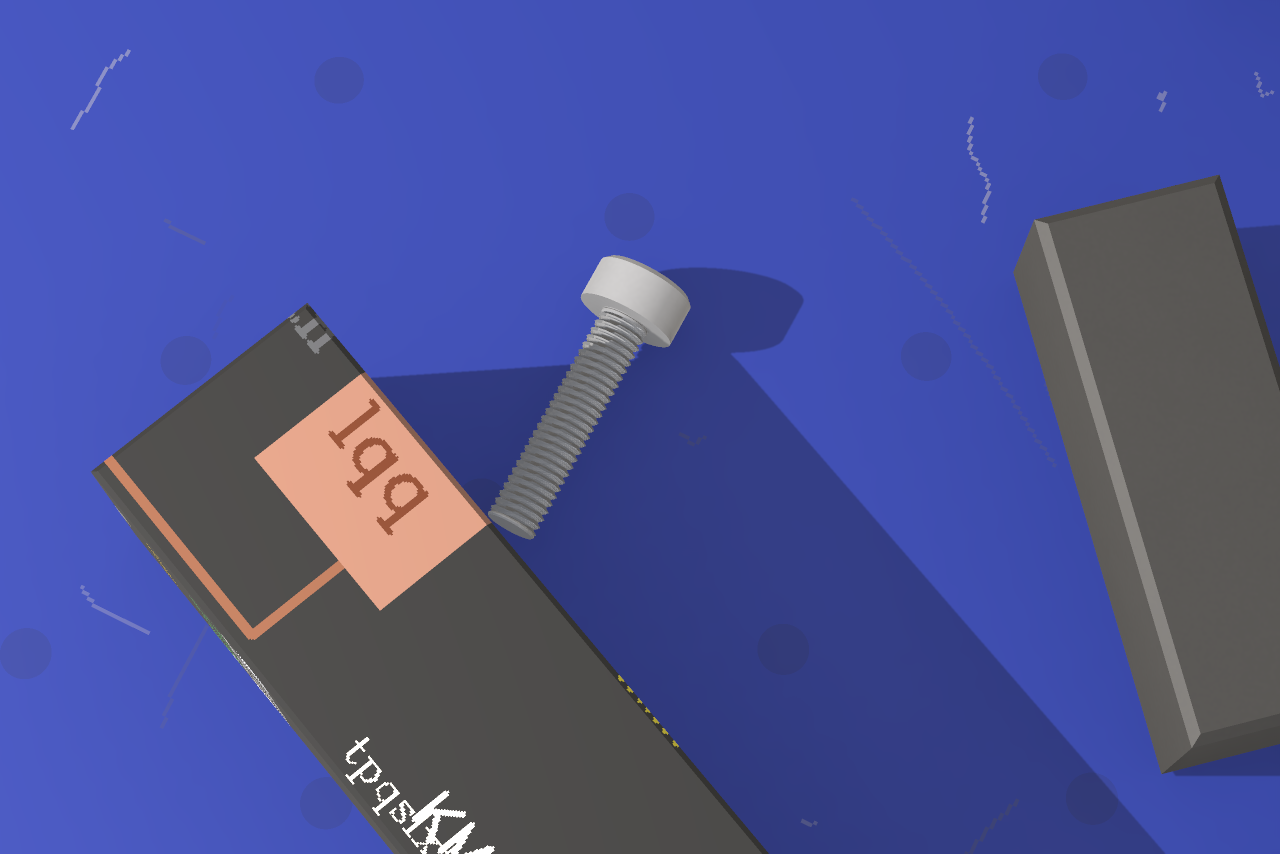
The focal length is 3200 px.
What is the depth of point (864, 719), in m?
0.470
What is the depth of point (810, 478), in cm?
47.9
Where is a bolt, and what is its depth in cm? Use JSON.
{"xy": [593, 377], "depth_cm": 47.2}
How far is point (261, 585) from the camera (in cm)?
43.2
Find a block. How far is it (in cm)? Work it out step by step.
Pixel: (1171, 451)
Edges: (1111, 201), (1272, 745)
Apparent span = sqrt((1272 - 1111)**2 + (745 - 201)**2) = 567 px
Actual span ~ 8.1 cm
Depth = focal length * actual span / apparent span = 3200 * 8.1 / 567 = 45.7 cm
